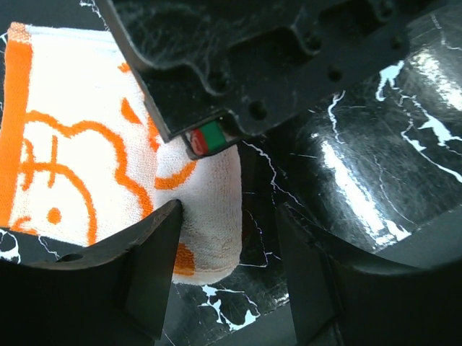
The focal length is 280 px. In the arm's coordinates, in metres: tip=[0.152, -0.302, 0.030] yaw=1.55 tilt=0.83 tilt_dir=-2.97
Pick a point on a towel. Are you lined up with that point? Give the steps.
Towel: at (89, 167)
Spot straight below the gripper: (228, 212)
Error right in the picture ~ -0.089 m
Error up in the picture ~ 0.021 m
Picture right, in the arm's axes = (cos(yaw), sin(yaw)) = (cos(1.55), sin(1.55)) = (0.021, 1.000)
Picture up, in the arm's axes = (-sin(yaw), cos(yaw)) = (-1.000, 0.021)
Move = error right * picture right + error up * picture up = -0.089 * (0.021, 1.000) + 0.021 * (-1.000, 0.021) = (-0.023, -0.089) m
Target = tip + move = (0.152, -0.302) + (-0.023, -0.089) = (0.129, -0.391) m
Distance to move = sqrt((-0.023)**2 + (-0.089)**2) = 0.092 m
Lined up (within 0.02 m)? 0.092 >= 0.02, so no
